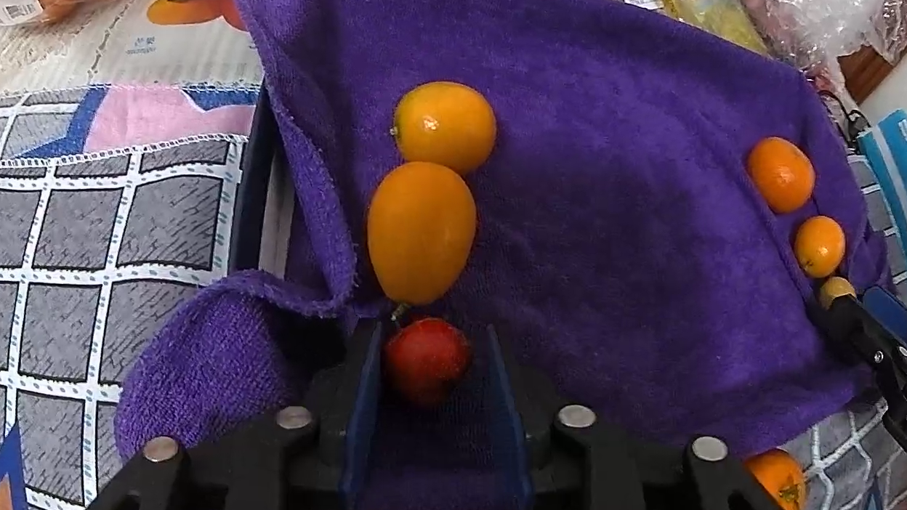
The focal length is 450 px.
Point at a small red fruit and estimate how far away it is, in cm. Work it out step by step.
Position in the image: (426, 355)
Edge pixels: (393, 336), (457, 383)
Size in the image = sqrt((457 - 393)^2 + (383 - 336)^2) = 79 px
Real size ≈ 2.0 cm
Depth = focal length * real size / size in the image = 450 * 2.0 / 79 = 11.4 cm
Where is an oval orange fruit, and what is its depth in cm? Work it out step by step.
Position in the image: (423, 214)
Edge pixels: (406, 303), (432, 163)
Size in the image = sqrt((432 - 406)^2 + (303 - 163)^2) = 142 px
Real size ≈ 4.0 cm
Depth = focal length * real size / size in the image = 450 * 4.0 / 142 = 12.7 cm
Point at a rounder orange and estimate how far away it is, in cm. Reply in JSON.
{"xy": [782, 175], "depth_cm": 17.7}
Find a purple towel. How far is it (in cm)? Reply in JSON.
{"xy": [632, 264], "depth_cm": 16.0}
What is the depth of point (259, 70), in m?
0.176
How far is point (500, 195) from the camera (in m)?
0.163
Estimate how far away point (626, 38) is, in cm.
20.6
